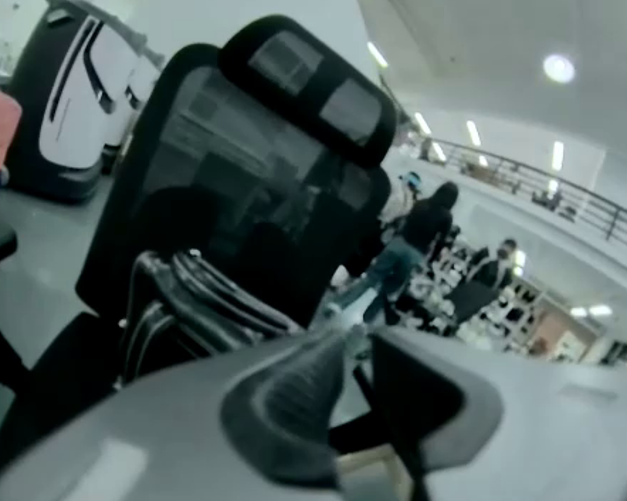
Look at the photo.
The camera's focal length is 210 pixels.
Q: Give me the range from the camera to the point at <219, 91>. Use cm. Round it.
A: 29cm.
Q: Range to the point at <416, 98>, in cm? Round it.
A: 525cm.
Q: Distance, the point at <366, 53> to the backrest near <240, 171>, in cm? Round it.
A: 288cm.
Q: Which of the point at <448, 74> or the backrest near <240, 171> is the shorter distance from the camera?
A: The backrest near <240, 171>.
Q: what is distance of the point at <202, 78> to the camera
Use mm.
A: 274mm.
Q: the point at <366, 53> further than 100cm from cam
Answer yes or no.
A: Yes.
